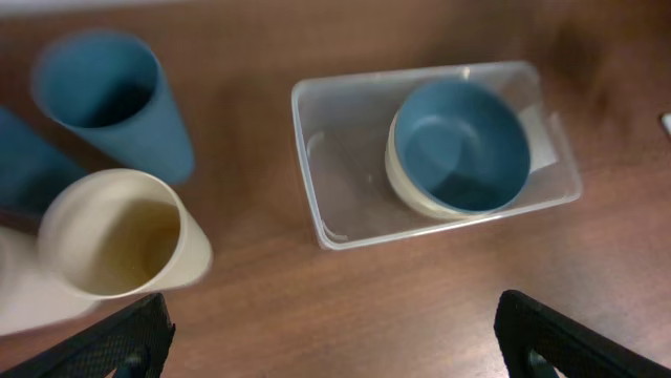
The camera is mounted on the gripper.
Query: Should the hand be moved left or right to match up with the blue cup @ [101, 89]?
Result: left
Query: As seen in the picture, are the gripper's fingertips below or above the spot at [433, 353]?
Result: above
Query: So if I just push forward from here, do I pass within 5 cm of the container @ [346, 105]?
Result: yes
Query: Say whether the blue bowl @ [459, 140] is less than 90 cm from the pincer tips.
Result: yes
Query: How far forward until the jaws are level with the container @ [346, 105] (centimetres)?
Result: 35.3 cm
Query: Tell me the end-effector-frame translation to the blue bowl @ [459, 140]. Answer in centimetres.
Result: right by 16.8 cm, down by 7.1 cm and forward by 37.7 cm
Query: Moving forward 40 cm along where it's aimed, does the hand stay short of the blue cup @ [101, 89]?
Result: no
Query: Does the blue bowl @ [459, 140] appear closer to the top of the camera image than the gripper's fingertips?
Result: yes
